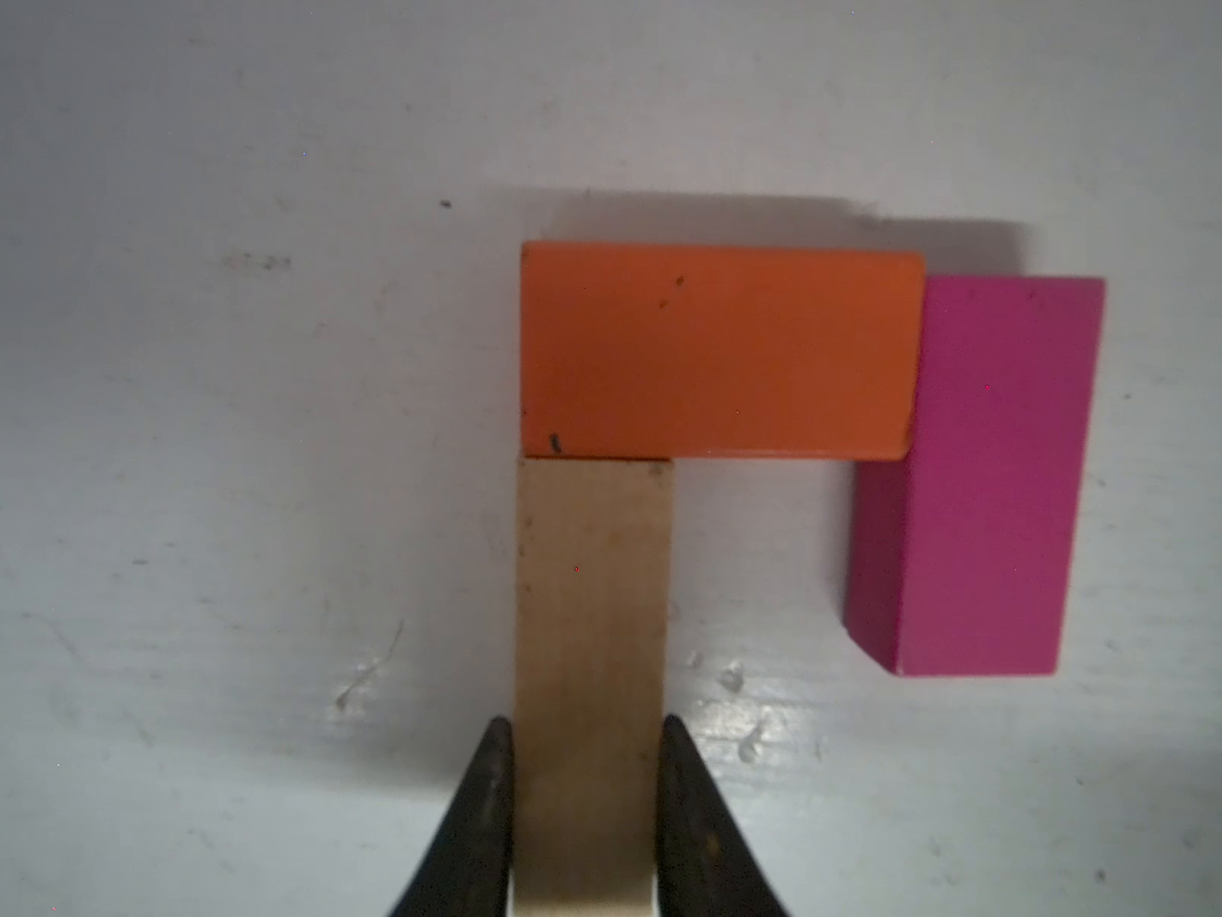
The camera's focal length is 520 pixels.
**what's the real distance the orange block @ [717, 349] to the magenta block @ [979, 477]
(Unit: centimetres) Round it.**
Around 5 centimeters.

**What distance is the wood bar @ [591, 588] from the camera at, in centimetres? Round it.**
Around 8 centimeters.

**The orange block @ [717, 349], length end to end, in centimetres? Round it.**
Around 6 centimeters.

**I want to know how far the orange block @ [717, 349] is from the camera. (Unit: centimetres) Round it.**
Around 8 centimeters.

